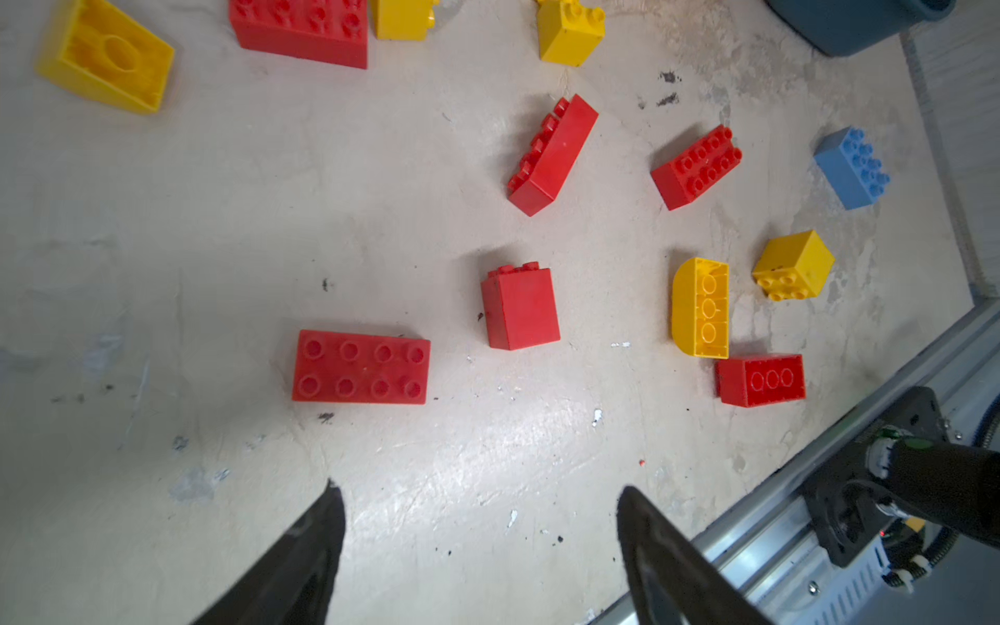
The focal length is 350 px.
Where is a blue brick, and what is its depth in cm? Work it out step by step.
Location: (859, 180)
Opposite edges: (832, 133), (873, 203)
Apparent size = √((873 − 832)² + (203 − 133)²) = 81 px
Physical size ≈ 7.0 cm
Depth = focal length × physical size ÷ apparent size = 350 × 7.0 ÷ 81 = 30.2 cm
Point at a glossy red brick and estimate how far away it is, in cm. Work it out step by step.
Location: (307, 29)
Opposite edges: (236, 34), (367, 34)
Apparent size = 367 − 236 = 131 px
Physical size ≈ 6.4 cm
Depth = focal length × physical size ÷ apparent size = 350 × 6.4 ÷ 131 = 17.1 cm
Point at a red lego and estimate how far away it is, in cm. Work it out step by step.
Location: (533, 187)
Opposite edges: (530, 142), (572, 166)
Apparent size = √((572 − 530)² + (166 − 142)²) = 48 px
Physical size ≈ 2.7 cm
Depth = focal length × physical size ÷ apparent size = 350 × 2.7 ÷ 48 = 19.7 cm
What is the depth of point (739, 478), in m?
0.27
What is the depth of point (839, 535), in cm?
28.3
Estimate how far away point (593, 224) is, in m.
0.24
